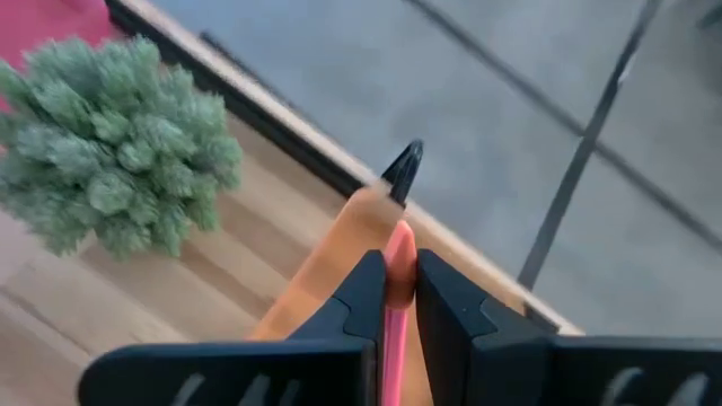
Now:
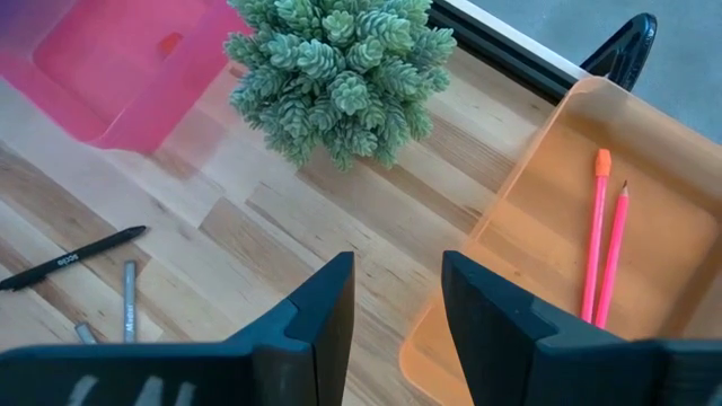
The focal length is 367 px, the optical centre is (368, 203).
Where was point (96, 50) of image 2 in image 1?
out of view
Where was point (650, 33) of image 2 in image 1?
[417, 156]
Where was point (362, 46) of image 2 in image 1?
[130, 149]
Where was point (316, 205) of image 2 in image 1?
[94, 293]
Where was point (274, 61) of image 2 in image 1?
[23, 152]
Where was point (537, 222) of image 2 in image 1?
hidden
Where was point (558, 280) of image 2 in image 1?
hidden
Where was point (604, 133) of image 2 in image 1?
[384, 231]
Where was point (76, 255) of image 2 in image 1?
out of view
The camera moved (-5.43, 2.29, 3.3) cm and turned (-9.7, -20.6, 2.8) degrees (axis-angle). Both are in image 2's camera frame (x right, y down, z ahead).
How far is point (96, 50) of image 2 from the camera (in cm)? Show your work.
Match in image 1: out of view, so can't triangulate
Depth by eye ≈ 36.0 cm
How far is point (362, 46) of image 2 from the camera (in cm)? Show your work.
Match in image 1: (130, 149)
Lens distortion: small
Corrected for the turn = (130, 149) rotated by (9.7, 20.6, -2.8) degrees = (280, 103)
Disparity in x = 280 - 362 = -82 px
Pixels from centre = 280 - 368 = -88 px
Depth = (focal length × move right - pixels from centre × move ahead) / disparity = (367 × (-5.43) - (-88) × 3.3) / (-82) = (-1992.81 - (-290.4)) / (-82) = -1702.41 / (-82) = 20.8 cm
